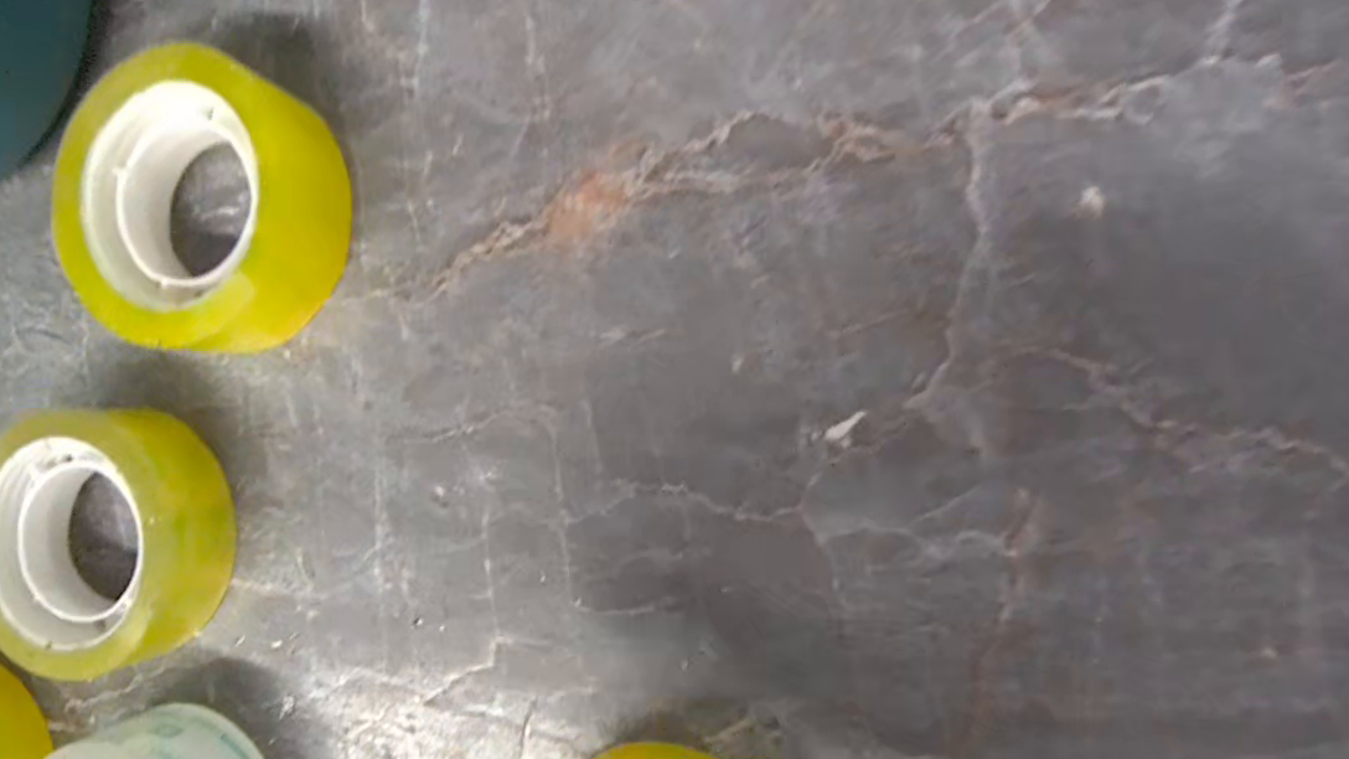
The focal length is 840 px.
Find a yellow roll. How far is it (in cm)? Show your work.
Pixel: (180, 103)
Endpoints: (53, 186), (350, 208)
Apparent size = sqrt((350 - 53)^2 + (208 - 186)^2) = 298 px
Actual size: about 5.2 cm
Depth = focal length * actual size / apparent size = 840 * 5.2 / 298 = 14.7 cm
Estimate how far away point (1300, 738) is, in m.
0.118
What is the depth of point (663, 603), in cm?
14.0
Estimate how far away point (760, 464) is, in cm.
13.6
